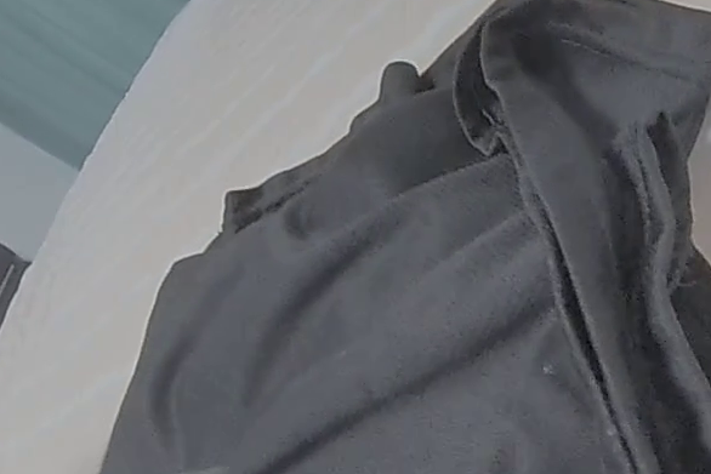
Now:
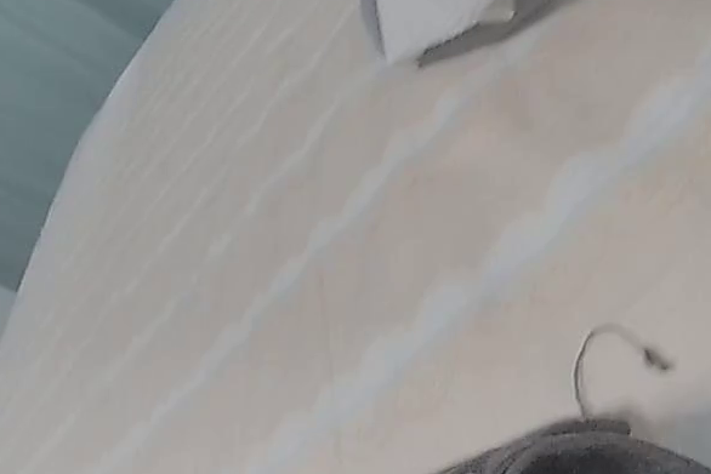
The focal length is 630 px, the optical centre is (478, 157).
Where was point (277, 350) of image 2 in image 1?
[364, 50]
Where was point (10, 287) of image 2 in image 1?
[77, 166]
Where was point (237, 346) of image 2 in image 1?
[330, 63]
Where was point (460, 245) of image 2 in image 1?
out of view
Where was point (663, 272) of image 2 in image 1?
out of view
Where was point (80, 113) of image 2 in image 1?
[172, 5]
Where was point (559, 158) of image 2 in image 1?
out of view
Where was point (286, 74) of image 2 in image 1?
out of view
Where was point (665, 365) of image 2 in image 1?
out of view
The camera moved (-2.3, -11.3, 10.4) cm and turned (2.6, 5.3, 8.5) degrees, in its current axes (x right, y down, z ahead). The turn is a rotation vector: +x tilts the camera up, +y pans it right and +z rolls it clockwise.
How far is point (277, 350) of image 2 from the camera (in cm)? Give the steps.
Same point in image 1: (364, 50)
Lens distortion: too large to triangulate
Depth by eye: about 24.8 cm
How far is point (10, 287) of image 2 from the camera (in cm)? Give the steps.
Same point in image 1: (77, 166)
Lens distortion: too large to triangulate
Depth by eye: about 217.4 cm
